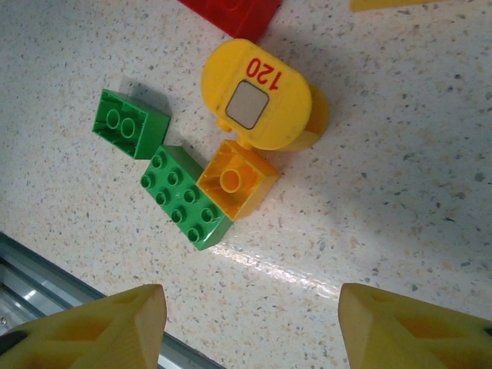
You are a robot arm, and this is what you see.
In this shot, the vertical image direction of the long green brick at (184, 197) with respect to the small green brick at (130, 123) is down.
If the small green brick at (130, 123) were picked up and set down at the orange brick at (237, 178), it would have traveled across the image to the right.
Decreasing the gripper's distance from the long green brick at (184, 197) requires a lateral move to the left.
